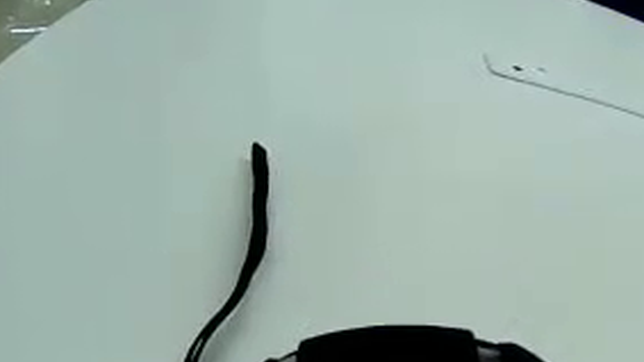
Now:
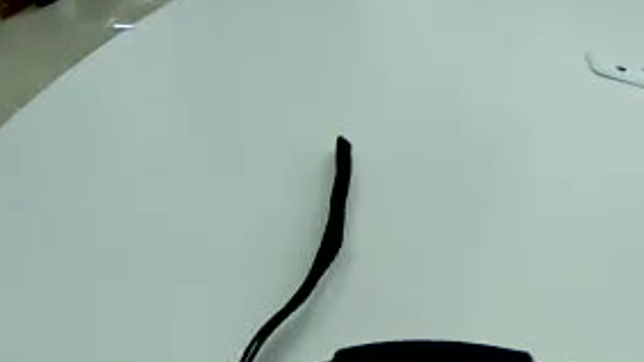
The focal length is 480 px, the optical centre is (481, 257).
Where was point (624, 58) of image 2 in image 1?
[521, 57]
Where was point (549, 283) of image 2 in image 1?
[465, 274]
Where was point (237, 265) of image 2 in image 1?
[168, 273]
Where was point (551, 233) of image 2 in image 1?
[463, 227]
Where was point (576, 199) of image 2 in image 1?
[484, 194]
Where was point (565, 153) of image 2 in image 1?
[470, 151]
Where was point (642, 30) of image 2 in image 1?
[539, 30]
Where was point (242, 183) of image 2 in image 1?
[164, 191]
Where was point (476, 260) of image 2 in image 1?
[395, 256]
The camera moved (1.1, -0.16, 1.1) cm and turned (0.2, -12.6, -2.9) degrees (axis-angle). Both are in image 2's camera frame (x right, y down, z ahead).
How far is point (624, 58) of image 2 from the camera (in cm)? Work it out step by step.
Match in image 1: (521, 57)
Lens distortion: too large to triangulate
Estimated depth ~ 43.8 cm
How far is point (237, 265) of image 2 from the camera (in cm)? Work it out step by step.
Match in image 1: (168, 273)
Lens distortion: too large to triangulate
Estimated depth ~ 17.9 cm
